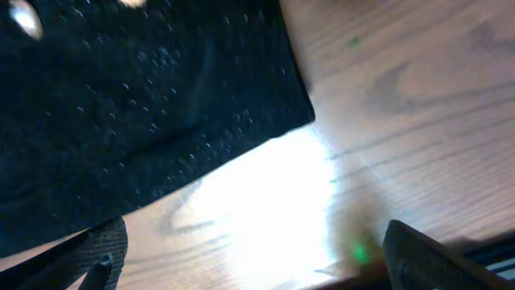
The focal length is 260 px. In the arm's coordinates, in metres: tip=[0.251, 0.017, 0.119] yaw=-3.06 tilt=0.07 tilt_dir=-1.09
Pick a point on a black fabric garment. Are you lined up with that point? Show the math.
Black fabric garment: pixel (150, 89)
Spot straight below the gripper: (260, 130)
Offset right in the image ≈ -0.087 m
Offset up in the image ≈ 0.033 m
Image right, in the arm's axes = (cos(yaw), sin(yaw)) = (cos(-3.06), sin(-3.06)) = (-0.997, -0.082)
Image up, in the arm's axes = (-sin(yaw), cos(yaw)) = (0.082, -0.997)
Move = offset right × image right + offset up × image up = -0.087 × (-0.997, -0.082) + 0.033 × (0.082, -0.997) = (0.089, -0.026) m
New position = tip + move = (0.251, 0.017) + (0.089, -0.026) = (0.340, -0.009) m
Length of the move = √(0.089² + (-0.026)²) = 0.093 m
Lined up (within 0.02 m)? 0.093 ≥ 0.02, so no
